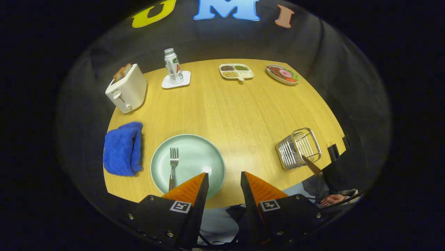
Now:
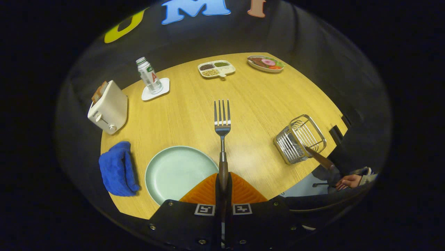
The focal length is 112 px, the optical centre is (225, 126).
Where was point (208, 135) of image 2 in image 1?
[219, 130]
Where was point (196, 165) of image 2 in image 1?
[204, 155]
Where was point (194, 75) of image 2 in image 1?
[215, 73]
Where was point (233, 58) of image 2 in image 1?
[253, 63]
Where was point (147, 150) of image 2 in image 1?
[159, 133]
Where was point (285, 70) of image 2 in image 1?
[300, 84]
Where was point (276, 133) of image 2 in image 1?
[279, 140]
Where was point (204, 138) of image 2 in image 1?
[215, 132]
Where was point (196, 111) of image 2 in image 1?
[212, 107]
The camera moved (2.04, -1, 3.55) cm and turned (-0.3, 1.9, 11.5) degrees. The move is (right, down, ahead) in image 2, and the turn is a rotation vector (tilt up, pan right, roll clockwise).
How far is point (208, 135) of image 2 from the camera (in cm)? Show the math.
In image 1: (219, 130)
Lens distortion: small
With the camera's turn undone = (219, 130) rotated by (0.3, -1.9, -11.5) degrees = (216, 131)
Shift in x = 216 - 208 = 8 px, too small to triangulate
Depth ≈ 30.5 cm
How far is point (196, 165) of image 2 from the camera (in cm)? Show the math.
In image 1: (204, 155)
Lens distortion: too large to triangulate
Depth ≈ 25.0 cm
